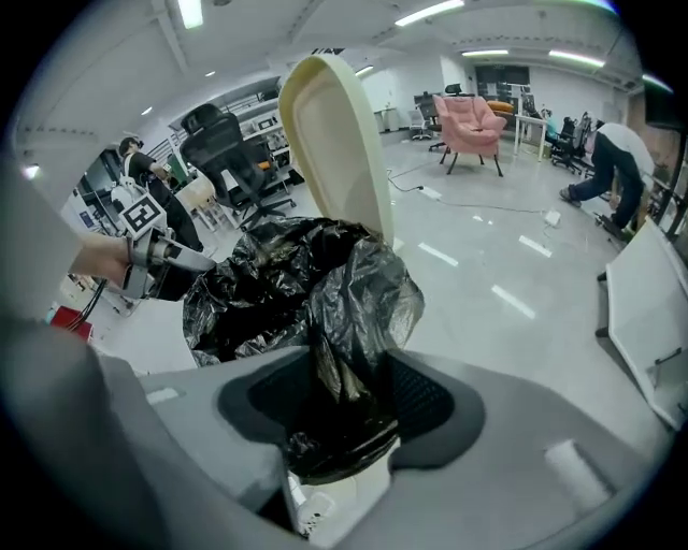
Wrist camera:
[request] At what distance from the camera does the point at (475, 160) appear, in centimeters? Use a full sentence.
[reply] Seen from the camera, the point at (475, 160) lies at a depth of 164.2 cm.
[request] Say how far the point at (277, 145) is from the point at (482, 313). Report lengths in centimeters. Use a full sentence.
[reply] The point at (277, 145) and the point at (482, 313) sit about 421.1 cm from each other.
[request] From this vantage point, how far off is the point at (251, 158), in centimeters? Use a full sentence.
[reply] The point at (251, 158) has a depth from the camera of 101.4 cm.
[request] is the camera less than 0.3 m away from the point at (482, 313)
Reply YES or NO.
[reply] NO
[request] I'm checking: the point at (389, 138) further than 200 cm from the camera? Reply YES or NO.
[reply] YES
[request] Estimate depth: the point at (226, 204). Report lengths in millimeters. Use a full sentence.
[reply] Looking through the camera, the point at (226, 204) is about 1124 mm away.
